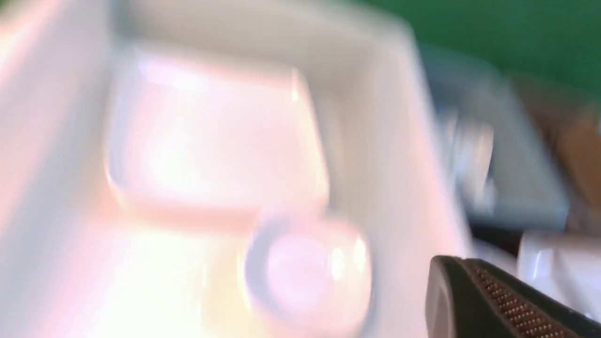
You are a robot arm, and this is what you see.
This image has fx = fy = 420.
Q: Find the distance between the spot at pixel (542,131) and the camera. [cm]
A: 61.3
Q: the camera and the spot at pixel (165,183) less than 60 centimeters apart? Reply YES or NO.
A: YES
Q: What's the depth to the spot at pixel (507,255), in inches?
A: 18.7
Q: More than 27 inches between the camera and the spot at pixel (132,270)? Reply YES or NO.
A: NO
